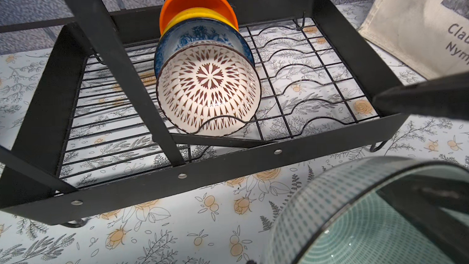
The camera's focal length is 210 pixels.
**In the image, should the yellow bowl near (191, 13) move up or down to reach the white lattice bowl near (207, 87)?**
Down.

**Is the white lattice bowl near (207, 87) narrow enough to fit between the fingers when they open to 20 cm? (Y/N)**
Y.

**For the blue-and-white floral bowl near (197, 30) to reach the location of the yellow bowl near (191, 13), what distances along the camera's left/right, up/down and forward/back are needed? Measure in cm.**
1.2 cm to the left, 2.8 cm up and 1.9 cm forward.

